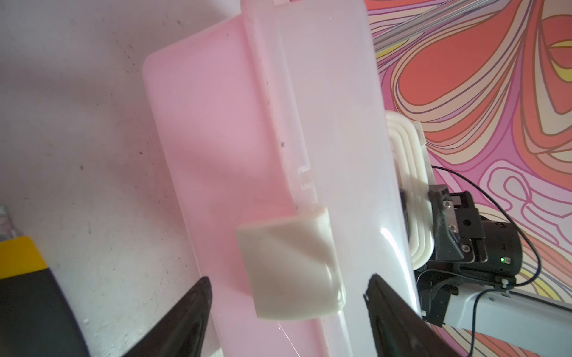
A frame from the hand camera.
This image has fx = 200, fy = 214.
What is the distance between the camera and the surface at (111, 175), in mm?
142 millimeters.
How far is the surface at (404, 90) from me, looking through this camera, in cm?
64.0 centimeters.
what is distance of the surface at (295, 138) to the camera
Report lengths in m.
0.095 meters.
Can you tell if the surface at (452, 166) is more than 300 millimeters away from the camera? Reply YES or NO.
YES.
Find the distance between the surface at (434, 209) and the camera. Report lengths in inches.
6.1 inches.
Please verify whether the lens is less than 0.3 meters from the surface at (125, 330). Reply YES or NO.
YES.
